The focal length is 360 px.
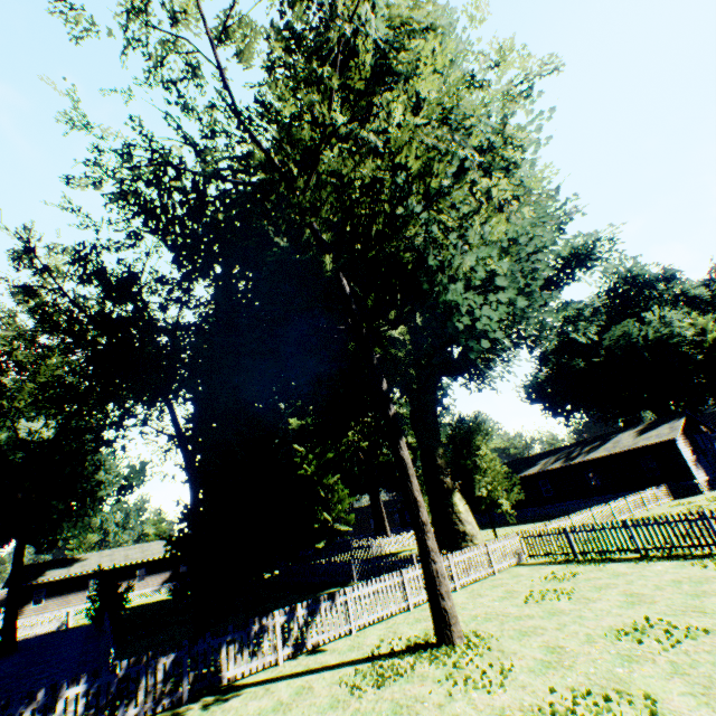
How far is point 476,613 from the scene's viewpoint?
1102 cm

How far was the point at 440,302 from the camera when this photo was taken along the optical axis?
16.5 meters

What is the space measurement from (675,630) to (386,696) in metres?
5.97

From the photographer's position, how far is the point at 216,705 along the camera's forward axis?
843cm

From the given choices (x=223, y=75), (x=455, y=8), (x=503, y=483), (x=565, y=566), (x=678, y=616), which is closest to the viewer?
(x=678, y=616)

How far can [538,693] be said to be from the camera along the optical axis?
6090 mm

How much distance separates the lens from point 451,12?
15.8m

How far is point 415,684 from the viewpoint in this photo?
24.1ft

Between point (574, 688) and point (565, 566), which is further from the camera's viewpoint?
point (565, 566)

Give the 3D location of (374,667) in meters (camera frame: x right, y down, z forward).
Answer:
(0.38, 7.31, 8.46)

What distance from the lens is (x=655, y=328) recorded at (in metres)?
39.9

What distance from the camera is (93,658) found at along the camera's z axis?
16578 millimetres

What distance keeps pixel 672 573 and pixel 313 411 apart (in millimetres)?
31937

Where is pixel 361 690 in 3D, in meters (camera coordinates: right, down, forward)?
(0.08, 7.04, 7.57)

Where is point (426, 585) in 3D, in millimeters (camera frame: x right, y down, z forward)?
(1838, 6081, 9562)

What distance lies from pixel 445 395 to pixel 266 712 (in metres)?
35.1

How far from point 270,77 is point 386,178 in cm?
580

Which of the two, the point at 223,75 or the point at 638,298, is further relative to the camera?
the point at 638,298

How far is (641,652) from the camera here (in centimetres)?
666

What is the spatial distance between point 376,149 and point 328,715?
19.9m

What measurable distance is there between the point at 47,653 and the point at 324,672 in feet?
73.3

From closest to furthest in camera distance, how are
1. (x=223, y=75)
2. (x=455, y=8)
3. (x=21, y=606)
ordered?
(x=223, y=75) → (x=455, y=8) → (x=21, y=606)

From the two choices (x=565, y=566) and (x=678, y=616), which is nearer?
(x=678, y=616)
